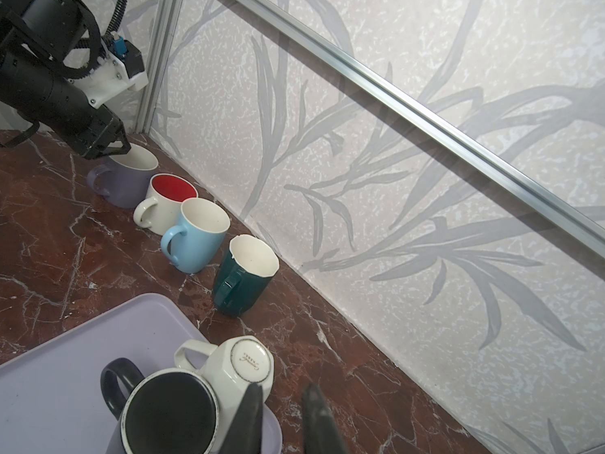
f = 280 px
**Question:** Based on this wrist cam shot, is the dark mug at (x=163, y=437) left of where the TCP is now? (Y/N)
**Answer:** Y.

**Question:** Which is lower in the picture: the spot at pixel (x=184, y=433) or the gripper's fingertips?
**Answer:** The spot at pixel (x=184, y=433).

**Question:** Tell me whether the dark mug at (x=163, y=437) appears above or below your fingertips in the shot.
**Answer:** Below.

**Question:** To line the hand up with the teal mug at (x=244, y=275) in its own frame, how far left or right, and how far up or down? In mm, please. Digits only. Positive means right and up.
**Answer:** -45, -134

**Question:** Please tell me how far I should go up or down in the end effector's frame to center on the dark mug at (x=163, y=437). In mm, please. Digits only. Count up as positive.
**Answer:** -144

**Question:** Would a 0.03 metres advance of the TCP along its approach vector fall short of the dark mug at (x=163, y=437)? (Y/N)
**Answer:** Y.

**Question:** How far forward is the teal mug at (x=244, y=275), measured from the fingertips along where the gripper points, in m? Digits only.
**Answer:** 0.266

